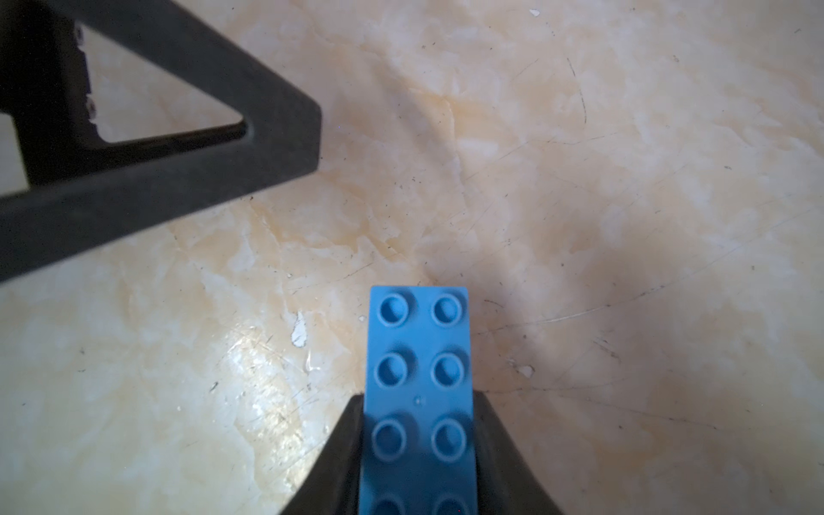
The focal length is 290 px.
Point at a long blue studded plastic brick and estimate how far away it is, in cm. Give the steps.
Pixel: (419, 449)
Edge pixels: (365, 400), (472, 400)
Size in the image = 472 - 365 = 107 px
Actual size ≈ 3.0 cm
Distance = focal length · actual size / size in the image = 290 · 3.0 / 107 = 8.1 cm
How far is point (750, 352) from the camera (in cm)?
15.0
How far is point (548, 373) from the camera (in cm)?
14.7
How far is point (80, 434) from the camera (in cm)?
13.8
